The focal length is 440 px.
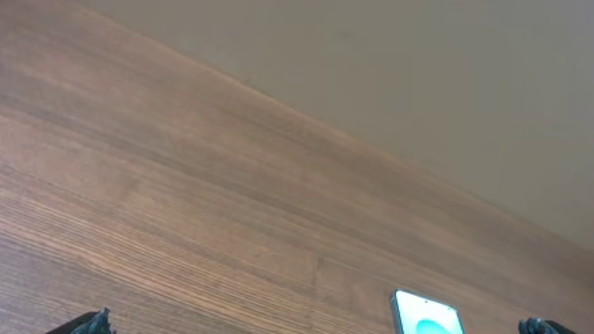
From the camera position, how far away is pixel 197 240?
13.48 inches

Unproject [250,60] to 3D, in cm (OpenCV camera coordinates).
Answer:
(-6.1, -14.1, 59.5)

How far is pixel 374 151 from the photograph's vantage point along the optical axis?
24.76 inches

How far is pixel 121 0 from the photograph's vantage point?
573mm

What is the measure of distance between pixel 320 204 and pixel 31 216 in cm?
25.6

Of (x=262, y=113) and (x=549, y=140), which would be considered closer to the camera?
(x=262, y=113)

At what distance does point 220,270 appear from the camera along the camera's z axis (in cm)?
32.8

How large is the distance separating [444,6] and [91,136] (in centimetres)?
42.6

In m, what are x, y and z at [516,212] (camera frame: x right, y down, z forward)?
(0.352, 0.073, 0.680)

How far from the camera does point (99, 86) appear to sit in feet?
1.485

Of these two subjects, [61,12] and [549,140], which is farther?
[549,140]

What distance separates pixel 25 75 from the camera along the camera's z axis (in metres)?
0.413

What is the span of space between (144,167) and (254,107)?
20.9 centimetres

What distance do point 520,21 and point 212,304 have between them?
0.500 m

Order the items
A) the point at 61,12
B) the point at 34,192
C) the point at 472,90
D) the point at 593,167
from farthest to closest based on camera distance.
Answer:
the point at 593,167
the point at 472,90
the point at 61,12
the point at 34,192

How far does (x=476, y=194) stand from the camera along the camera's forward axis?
67.0cm

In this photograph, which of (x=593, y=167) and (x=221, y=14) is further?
(x=593, y=167)

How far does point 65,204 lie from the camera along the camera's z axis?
0.316 metres

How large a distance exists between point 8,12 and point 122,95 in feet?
0.515

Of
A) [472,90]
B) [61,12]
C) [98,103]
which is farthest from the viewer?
[472,90]

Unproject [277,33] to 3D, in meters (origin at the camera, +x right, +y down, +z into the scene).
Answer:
(-0.024, -0.172, 0.576)

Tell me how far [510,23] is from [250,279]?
45.6 centimetres

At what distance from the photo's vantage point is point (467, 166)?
0.647 metres
